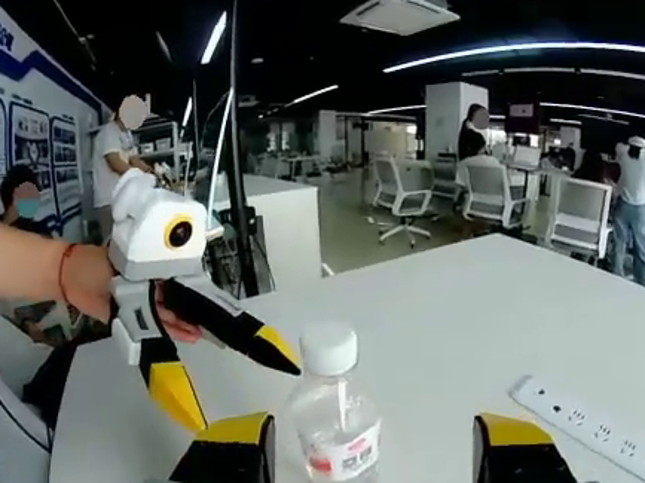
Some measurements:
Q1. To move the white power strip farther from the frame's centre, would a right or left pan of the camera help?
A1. left

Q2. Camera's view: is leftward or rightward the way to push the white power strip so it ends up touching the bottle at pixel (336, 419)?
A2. leftward

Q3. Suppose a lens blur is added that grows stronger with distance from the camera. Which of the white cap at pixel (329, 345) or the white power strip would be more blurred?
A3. the white power strip

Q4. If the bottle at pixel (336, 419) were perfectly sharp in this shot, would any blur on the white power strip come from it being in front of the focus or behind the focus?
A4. behind the focus

